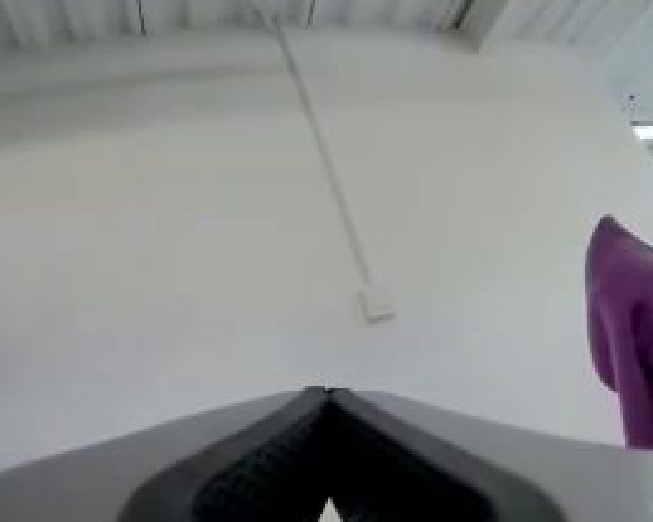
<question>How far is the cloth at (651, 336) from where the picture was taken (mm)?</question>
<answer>161 mm</answer>
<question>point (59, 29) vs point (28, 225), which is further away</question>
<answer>point (59, 29)</answer>
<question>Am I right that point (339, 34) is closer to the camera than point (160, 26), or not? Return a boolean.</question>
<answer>false</answer>
